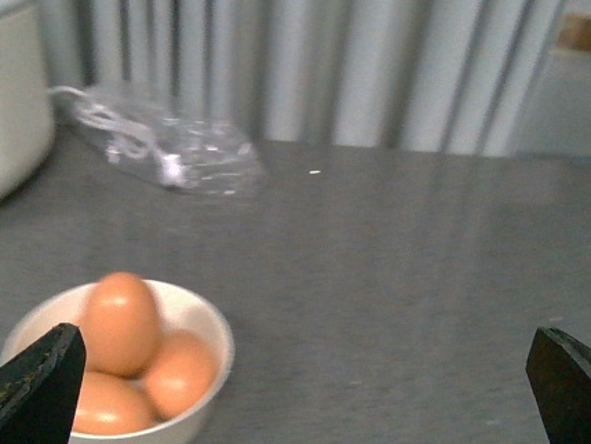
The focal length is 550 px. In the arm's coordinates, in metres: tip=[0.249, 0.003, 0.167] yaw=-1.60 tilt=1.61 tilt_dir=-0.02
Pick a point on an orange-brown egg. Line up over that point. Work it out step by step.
Orange-brown egg: at (183, 370)
Where the gripper would land: below the image
Gap right in the image: about -0.044 m
Gap up in the image: about 0.146 m
Image right, in the arm's axes = (cos(yaw), sin(yaw)) = (cos(-1.60), sin(-1.60)) = (-0.029, -1.000)
Image up, in the arm's axes = (-sin(yaw), cos(yaw)) = (1.000, -0.029)
Move = gap right * image right + gap up * image up = -0.044 * (-0.029, -1.000) + 0.146 * (1.000, -0.029) = (0.147, 0.040) m
New position = tip + move = (0.249, 0.003) + (0.147, 0.040) = (0.396, 0.043) m
Distance to move = sqrt(0.147^2 + 0.040^2) = 0.152 m
Lined up already (within 0.02 m)? 0.152 >= 0.02, so no
